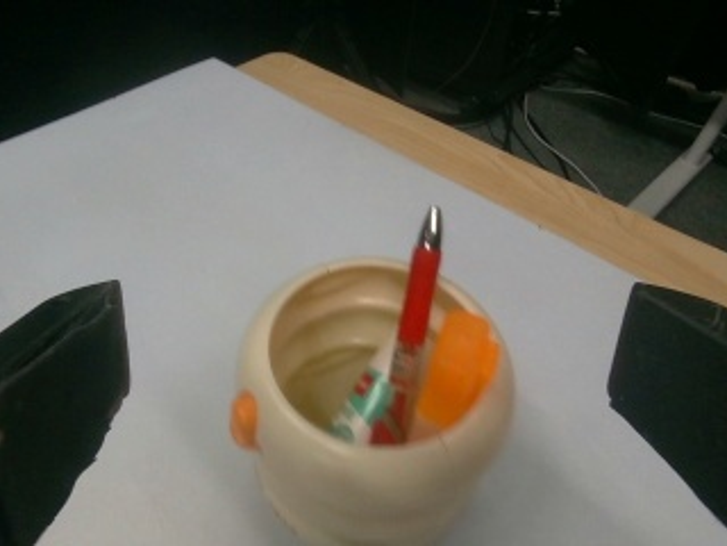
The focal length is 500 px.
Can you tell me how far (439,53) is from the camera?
4.767ft

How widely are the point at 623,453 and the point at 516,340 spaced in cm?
7.8

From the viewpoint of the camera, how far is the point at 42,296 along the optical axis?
30.1cm

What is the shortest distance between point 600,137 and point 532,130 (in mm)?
208

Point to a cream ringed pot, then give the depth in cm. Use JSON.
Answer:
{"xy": [364, 481], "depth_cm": 15.1}

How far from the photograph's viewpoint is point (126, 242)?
33.9 centimetres

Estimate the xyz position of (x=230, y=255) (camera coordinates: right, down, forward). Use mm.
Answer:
(-93, -12, 336)

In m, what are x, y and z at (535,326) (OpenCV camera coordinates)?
(0.104, 0.033, 0.313)

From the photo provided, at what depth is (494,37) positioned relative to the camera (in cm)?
139.0

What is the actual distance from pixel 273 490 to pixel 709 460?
0.151 metres

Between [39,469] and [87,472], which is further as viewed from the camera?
[87,472]

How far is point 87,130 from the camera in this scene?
0.429 metres

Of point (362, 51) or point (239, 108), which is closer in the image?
point (239, 108)

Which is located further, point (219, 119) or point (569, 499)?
point (219, 119)

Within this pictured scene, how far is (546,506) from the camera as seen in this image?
0.790 ft

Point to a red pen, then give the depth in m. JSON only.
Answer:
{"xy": [412, 312], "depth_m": 0.193}

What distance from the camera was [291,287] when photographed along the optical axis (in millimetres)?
193

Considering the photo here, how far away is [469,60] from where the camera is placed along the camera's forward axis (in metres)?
1.434

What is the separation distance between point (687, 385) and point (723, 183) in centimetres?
172.0
